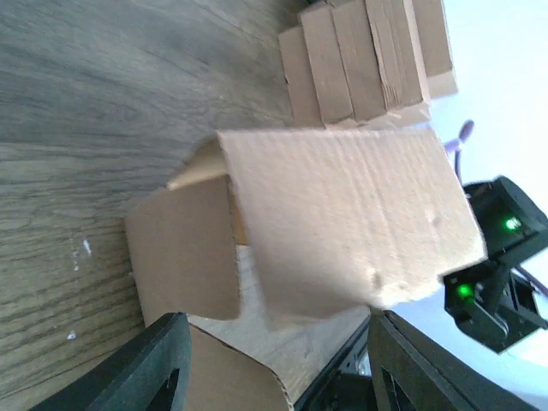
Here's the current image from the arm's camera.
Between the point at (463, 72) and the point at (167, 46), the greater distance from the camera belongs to the point at (463, 72).
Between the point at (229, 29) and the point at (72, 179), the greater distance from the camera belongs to the point at (229, 29).
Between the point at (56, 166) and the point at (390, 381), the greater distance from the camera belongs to the point at (56, 166).
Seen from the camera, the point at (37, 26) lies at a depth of 248 mm.
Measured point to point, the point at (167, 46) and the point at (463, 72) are 607 mm apart.
